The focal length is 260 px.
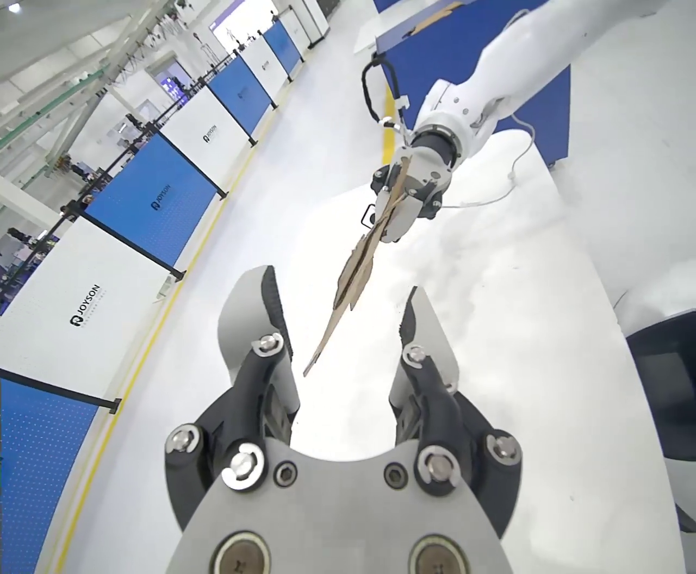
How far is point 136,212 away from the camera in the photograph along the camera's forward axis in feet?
8.604

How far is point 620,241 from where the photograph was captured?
90.8 centimetres

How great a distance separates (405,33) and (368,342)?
113.0 centimetres

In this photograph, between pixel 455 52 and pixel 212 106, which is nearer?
pixel 455 52

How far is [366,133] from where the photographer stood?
246.1cm

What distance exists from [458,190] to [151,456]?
222.4cm

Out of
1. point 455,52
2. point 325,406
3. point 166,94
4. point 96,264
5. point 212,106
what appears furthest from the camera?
point 166,94

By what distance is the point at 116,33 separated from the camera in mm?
4362

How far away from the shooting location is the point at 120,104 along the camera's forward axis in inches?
180.12

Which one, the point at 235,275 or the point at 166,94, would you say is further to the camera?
the point at 166,94

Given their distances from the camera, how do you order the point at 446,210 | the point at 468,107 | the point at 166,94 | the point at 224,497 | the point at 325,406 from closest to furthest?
the point at 224,497 < the point at 468,107 < the point at 325,406 < the point at 446,210 < the point at 166,94

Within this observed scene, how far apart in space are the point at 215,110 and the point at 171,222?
2.065m

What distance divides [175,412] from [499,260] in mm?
2079

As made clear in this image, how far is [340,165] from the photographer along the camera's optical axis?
7.881ft

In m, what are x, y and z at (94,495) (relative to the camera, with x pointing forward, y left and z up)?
(1.712, 1.799, -1.477)

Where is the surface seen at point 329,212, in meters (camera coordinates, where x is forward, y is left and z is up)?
(0.735, 0.027, 0.231)

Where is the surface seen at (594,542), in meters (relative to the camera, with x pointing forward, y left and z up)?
(0.206, -0.241, -0.235)

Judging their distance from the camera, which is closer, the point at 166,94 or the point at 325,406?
the point at 325,406

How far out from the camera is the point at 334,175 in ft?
7.740

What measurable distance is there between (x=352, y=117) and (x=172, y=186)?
2256 mm

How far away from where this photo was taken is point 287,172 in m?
2.994

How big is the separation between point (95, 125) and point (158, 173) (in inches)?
124.74

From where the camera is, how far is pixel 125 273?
7.923 ft
